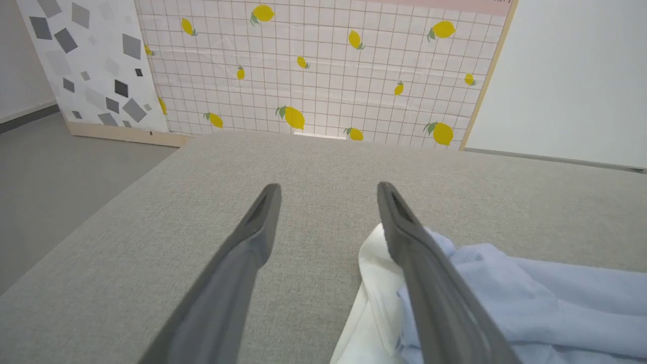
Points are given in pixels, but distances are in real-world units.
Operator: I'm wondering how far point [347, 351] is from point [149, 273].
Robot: Just about 18.9 cm.
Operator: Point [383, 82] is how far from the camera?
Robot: I'd say 88.8 cm.
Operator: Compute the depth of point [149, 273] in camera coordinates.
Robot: Looks like 22.4 cm.
